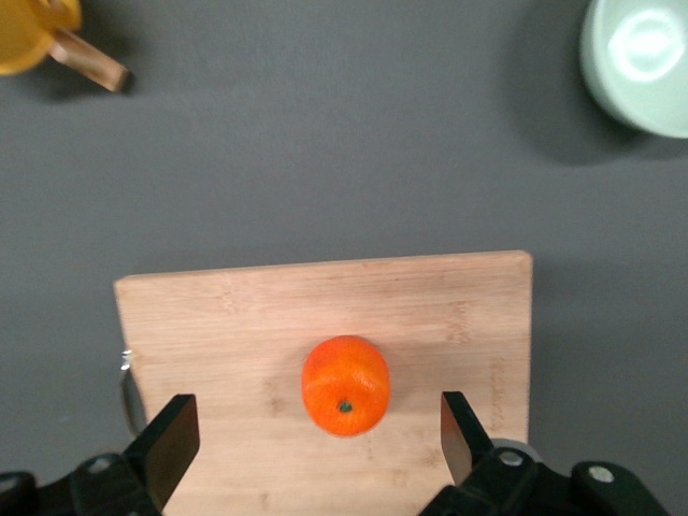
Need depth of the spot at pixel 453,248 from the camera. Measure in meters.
0.332
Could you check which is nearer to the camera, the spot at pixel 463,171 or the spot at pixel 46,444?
spot at pixel 463,171
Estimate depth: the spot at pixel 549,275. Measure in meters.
0.334
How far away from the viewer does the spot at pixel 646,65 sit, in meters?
0.290
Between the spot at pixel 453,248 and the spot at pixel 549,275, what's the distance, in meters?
0.082
